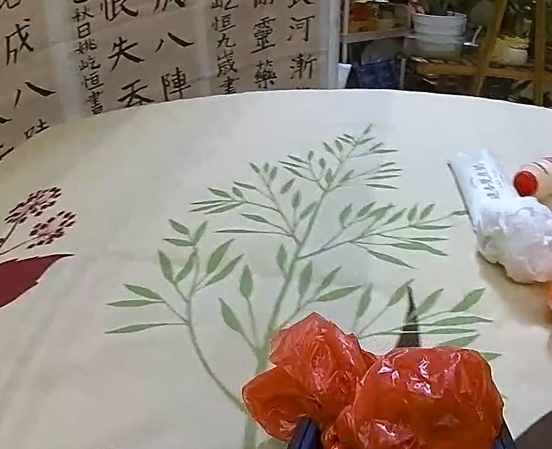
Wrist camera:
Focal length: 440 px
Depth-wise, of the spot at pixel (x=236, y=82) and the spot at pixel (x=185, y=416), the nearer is the spot at pixel (x=185, y=416).
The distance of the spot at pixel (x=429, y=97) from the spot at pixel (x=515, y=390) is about 36.5 cm.
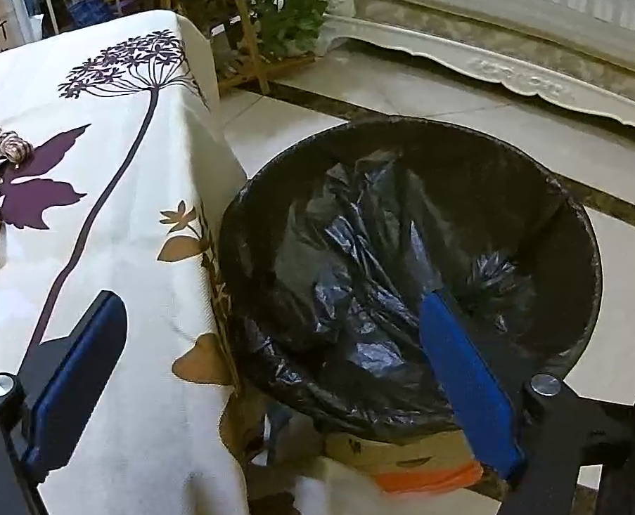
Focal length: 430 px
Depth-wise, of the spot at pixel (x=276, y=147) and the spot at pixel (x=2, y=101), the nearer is the spot at pixel (x=2, y=101).
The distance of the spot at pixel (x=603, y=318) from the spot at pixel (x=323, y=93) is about 113.6 cm.
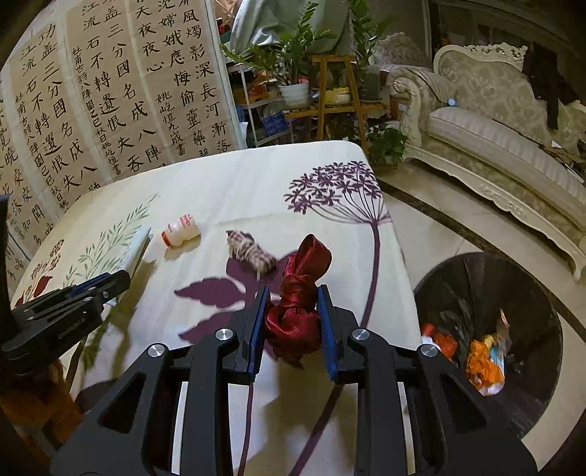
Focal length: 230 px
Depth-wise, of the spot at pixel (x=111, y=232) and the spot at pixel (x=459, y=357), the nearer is the spot at pixel (x=459, y=357).
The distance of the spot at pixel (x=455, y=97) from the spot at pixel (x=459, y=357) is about 193.2 cm.
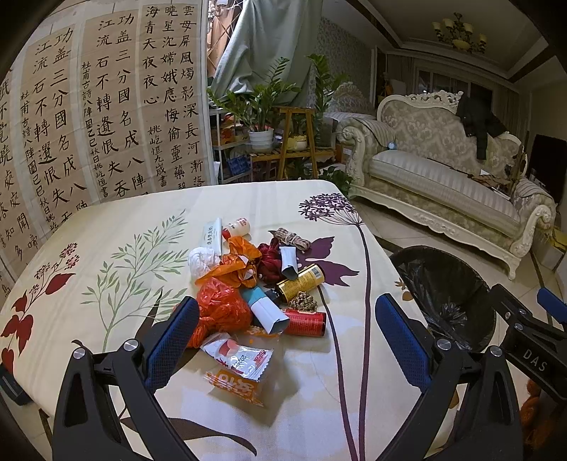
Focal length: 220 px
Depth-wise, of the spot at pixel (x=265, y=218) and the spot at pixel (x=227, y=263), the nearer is the spot at pixel (x=227, y=263).
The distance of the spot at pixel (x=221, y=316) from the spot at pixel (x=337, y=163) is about 282.6 cm.
